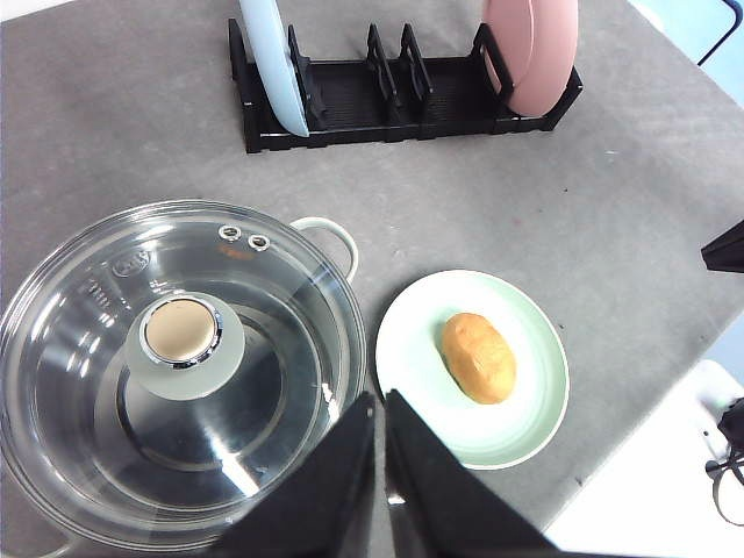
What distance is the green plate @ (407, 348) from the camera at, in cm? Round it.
55 centimeters

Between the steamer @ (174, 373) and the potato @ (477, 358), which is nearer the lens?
The steamer

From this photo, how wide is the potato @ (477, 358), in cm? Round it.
7 centimeters

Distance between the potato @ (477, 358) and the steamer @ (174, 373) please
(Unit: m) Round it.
0.29 meters

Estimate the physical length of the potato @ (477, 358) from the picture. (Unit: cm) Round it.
10 centimeters

